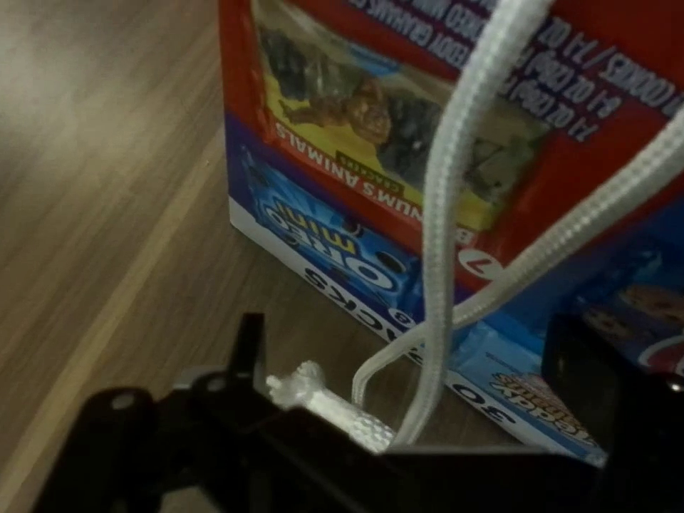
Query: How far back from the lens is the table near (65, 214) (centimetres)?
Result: 27.8 centimetres
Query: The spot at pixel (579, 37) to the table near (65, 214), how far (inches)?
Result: 10.5 inches
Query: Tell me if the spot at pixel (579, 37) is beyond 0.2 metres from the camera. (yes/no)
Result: No
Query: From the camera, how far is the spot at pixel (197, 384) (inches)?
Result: 4.5 inches
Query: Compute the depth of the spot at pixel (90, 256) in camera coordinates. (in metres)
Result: 0.275 metres
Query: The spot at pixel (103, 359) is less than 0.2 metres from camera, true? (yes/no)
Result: No
